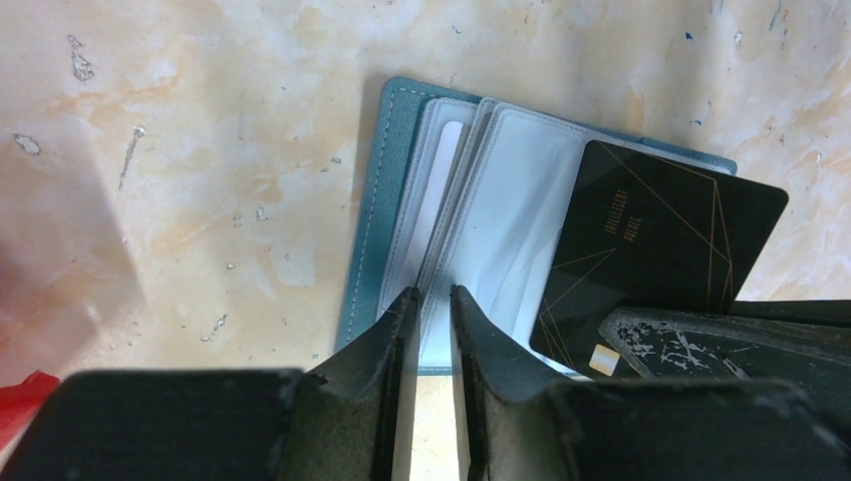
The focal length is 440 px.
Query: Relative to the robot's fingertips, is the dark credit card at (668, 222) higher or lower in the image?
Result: higher
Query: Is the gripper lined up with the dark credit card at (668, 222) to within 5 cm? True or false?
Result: false
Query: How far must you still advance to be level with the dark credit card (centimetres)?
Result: 0.8
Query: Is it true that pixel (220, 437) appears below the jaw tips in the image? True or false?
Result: true
